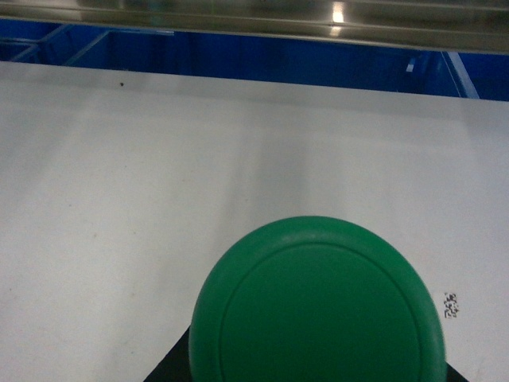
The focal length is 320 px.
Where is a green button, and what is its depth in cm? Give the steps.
Position in the image: (318, 311)
Edges: (197, 299), (431, 299)
Span in pixels = 431 − 197 = 234 px
Real span ≈ 5.1 cm
Distance = focal length × real span / span in pixels = 320 × 5.1 / 234 = 7.0 cm
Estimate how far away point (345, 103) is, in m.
0.352
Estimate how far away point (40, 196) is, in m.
0.293
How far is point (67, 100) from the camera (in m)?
0.364
